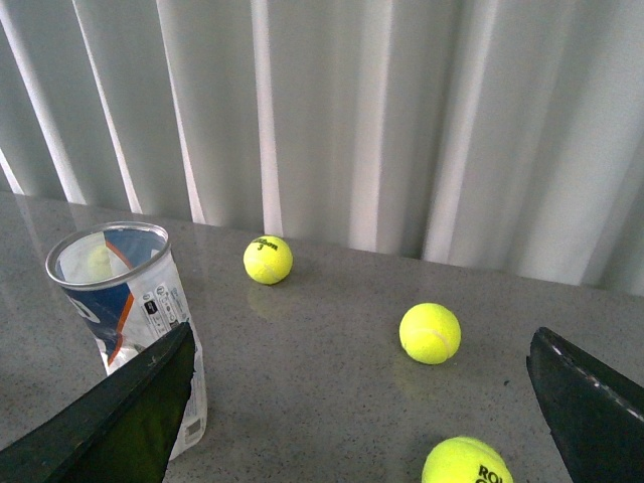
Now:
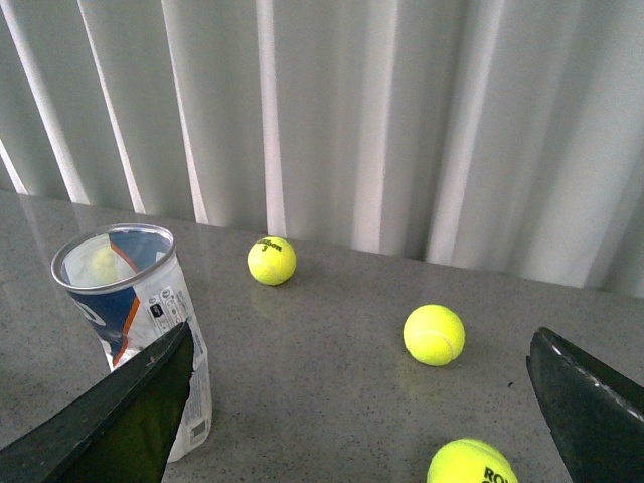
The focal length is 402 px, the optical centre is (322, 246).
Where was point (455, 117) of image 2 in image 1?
[451, 115]
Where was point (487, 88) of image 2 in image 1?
[482, 85]
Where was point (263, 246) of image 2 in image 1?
[259, 245]
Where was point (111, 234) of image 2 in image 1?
[105, 232]
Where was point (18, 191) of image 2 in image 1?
[15, 192]
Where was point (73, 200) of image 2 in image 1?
[70, 200]
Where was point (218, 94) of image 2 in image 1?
[214, 93]
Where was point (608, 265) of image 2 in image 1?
[604, 262]
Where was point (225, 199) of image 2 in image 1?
[222, 199]
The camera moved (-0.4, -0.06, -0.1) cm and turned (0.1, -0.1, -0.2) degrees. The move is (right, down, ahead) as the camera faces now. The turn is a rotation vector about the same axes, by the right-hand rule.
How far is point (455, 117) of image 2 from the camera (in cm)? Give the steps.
In image 1: (451, 115)
Lens distortion: small
Without the rotation = (451, 115) rotated by (-0.1, 0.1, 0.2) degrees = (452, 116)
Shift in x = 452 − 455 = -3 px, too small to triangulate
Depth ≈ 54.3 cm
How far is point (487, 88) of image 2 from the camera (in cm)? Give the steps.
In image 1: (482, 85)
Lens distortion: small
Without the rotation = (482, 85) rotated by (-0.1, 0.1, 0.2) degrees = (483, 86)
Shift in x = 483 − 487 = -4 px, too small to triangulate
Depth ≈ 49.5 cm
